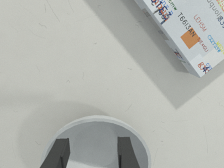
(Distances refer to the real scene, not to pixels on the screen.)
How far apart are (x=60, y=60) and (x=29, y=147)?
10.5cm

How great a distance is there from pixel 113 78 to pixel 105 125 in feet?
0.17

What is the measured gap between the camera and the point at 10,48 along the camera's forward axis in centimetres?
16.0

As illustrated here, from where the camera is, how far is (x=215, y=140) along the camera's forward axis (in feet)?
0.67

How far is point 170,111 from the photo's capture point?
0.619 feet

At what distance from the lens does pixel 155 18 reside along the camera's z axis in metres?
0.14

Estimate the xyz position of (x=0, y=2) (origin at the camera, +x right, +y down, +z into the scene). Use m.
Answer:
(-0.098, -0.072, 0.149)

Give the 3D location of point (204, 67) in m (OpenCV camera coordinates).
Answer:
(0.084, -0.015, 0.155)

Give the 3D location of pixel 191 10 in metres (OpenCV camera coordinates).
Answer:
(0.066, -0.061, 0.140)

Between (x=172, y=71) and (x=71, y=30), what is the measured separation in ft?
0.35

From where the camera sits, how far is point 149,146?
0.20 m

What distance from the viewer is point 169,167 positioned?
0.691ft

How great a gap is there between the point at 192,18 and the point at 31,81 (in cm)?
15.9

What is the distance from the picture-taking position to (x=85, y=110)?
183mm

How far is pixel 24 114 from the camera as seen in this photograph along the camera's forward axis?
7.10 inches

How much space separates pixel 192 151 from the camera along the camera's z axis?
0.21 meters

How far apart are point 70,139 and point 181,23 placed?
0.16 meters

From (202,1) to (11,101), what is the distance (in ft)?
0.66
